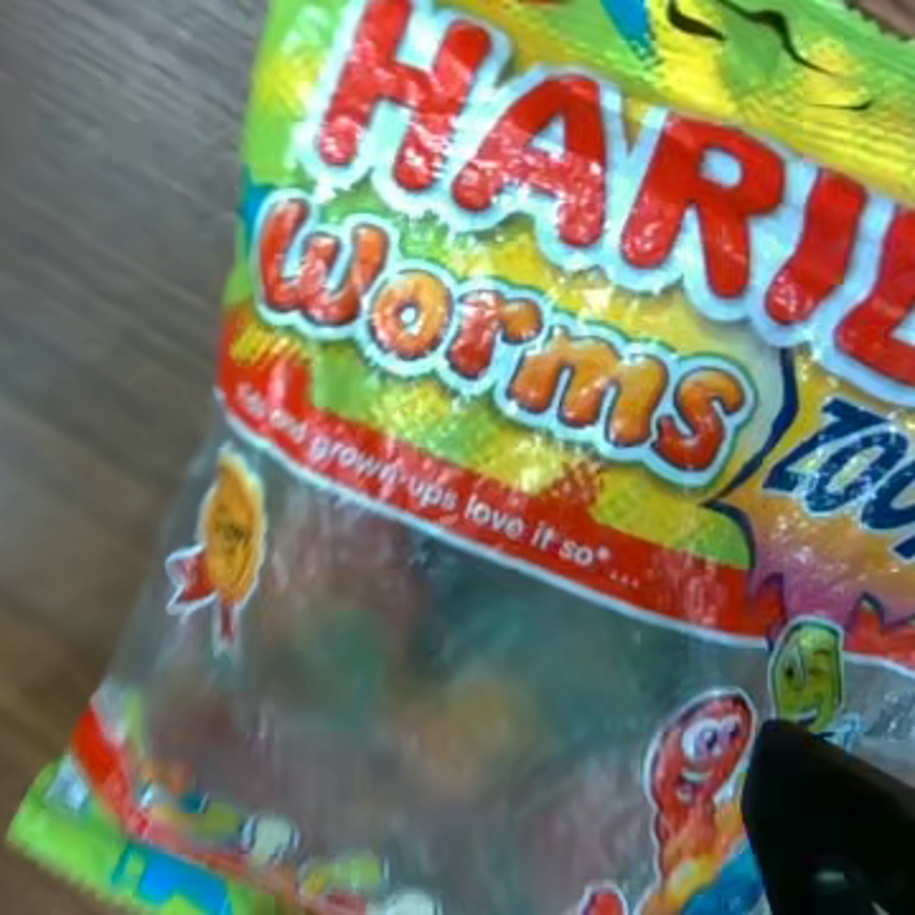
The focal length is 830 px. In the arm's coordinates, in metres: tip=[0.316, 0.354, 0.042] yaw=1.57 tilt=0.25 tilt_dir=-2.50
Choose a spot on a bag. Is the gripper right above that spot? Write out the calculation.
Bag: pixel (611, 458)
Spot straight below the gripper: (369, 675)
Error right in the image ≈ 0.029 m
Error up in the image ≈ 0.033 m
Image right, in the arm's axes = (cos(yaw), sin(yaw)) = (cos(1.57), sin(1.57)) = (0.001, 1.000)
Image up, in the arm's axes = (-sin(yaw), cos(yaw)) = (-1.000, 0.001)
Move = error right * image right + error up * image up = 0.029 * (0.001, 1.000) + 0.033 * (-1.000, 0.001) = (-0.033, 0.029) m
Target = tip + move = (0.316, 0.354) + (-0.033, 0.029) = (0.283, 0.383) m
Length of the move = sqrt((-0.033)^2 + 0.029^2) = 0.044 m
Lined up (within 0.02 m)? 0.044 >= 0.02, so no
